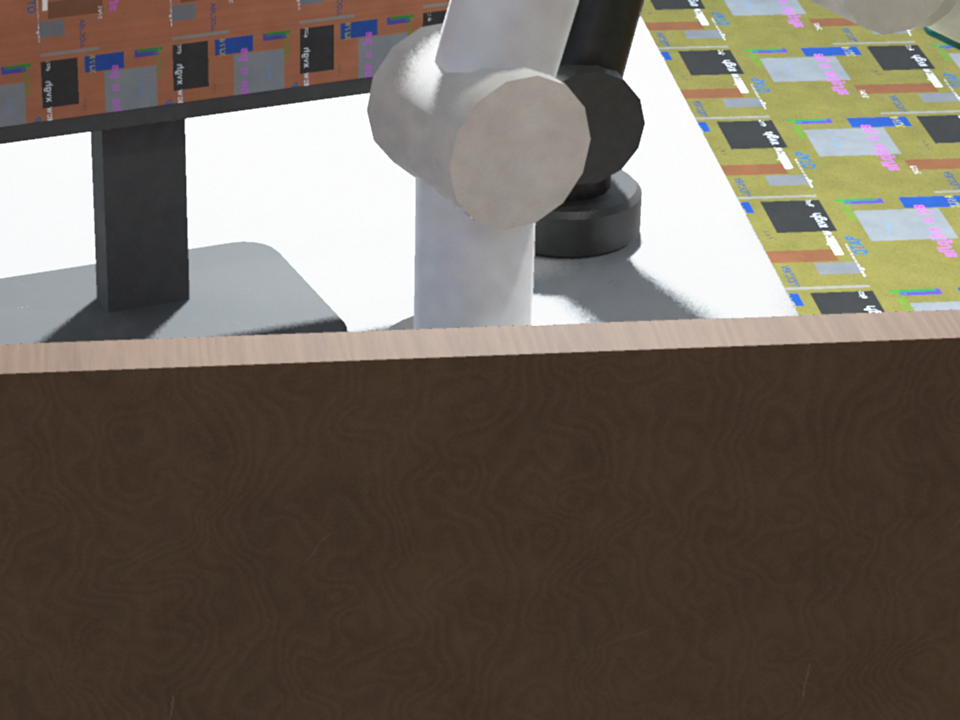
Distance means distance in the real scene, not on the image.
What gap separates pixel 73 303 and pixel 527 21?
1.302 feet

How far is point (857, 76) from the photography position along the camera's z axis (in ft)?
14.627

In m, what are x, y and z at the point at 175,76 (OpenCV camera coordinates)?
(-0.190, -0.176, 1.847)

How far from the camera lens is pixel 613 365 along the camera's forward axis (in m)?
0.898

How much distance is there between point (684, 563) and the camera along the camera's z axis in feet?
3.058

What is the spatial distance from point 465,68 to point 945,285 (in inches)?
84.95

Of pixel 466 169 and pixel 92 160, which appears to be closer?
pixel 466 169

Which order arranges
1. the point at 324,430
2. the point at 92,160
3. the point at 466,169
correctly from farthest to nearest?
the point at 92,160 > the point at 466,169 > the point at 324,430

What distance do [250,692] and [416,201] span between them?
33.79 inches

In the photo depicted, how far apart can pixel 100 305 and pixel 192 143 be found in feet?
1.014

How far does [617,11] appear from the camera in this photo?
1.973 metres

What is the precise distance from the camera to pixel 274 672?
930mm

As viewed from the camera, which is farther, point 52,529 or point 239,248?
point 239,248

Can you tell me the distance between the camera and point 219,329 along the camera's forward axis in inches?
74.36

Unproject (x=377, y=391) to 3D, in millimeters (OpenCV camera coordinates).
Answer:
(-31, 9, 892)

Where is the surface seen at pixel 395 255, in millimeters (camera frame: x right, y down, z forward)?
(-58, -71, 2023)

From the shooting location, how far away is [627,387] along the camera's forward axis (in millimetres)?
902

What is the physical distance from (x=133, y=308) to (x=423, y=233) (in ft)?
0.810

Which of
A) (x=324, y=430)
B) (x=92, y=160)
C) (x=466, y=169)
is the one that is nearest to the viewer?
(x=324, y=430)

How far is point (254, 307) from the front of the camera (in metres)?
1.919

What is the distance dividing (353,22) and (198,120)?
1.255 ft

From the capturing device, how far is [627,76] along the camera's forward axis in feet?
7.691
